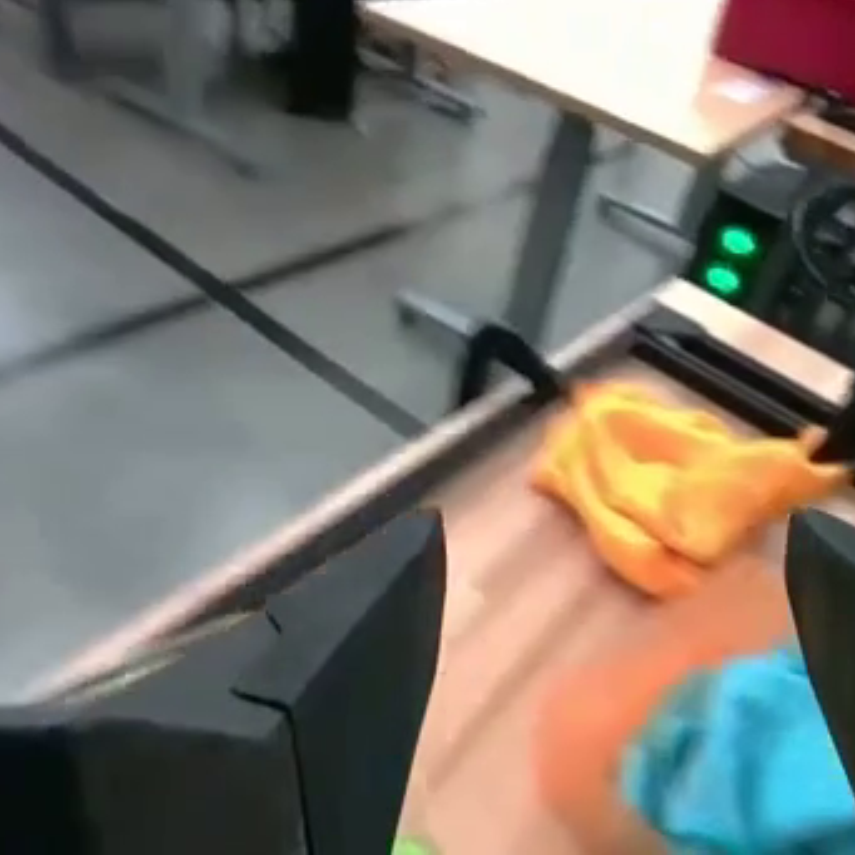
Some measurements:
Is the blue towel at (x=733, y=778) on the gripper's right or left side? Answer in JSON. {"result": "right"}
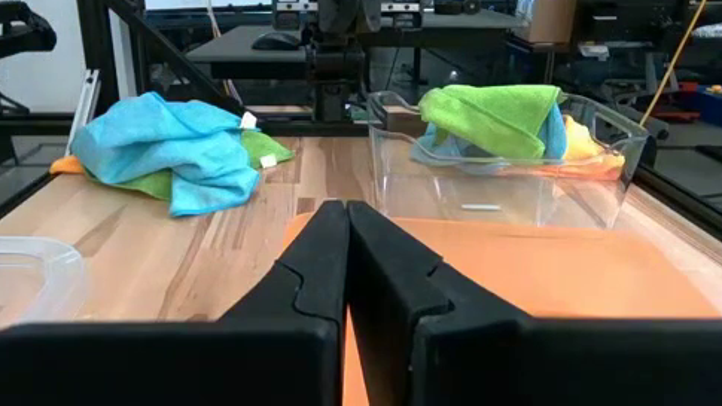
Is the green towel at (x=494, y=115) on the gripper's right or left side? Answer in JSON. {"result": "right"}
